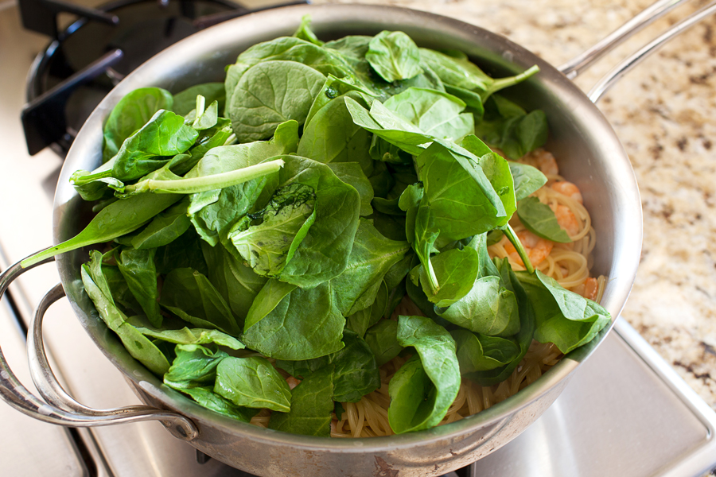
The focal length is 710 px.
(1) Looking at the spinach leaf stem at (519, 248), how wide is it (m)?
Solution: 0.004 meters.
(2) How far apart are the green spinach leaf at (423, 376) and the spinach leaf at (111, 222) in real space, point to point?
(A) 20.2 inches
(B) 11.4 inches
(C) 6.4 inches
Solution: (C) 6.4 inches
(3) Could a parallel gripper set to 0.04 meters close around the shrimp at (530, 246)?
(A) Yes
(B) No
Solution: (A) Yes
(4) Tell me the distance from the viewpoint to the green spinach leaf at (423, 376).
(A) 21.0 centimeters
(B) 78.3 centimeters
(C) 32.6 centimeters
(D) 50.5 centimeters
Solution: (C) 32.6 centimeters
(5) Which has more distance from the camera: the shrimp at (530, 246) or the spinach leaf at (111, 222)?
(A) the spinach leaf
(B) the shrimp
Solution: (B) the shrimp
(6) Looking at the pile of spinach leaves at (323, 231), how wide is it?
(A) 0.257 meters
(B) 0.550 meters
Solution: (A) 0.257 meters
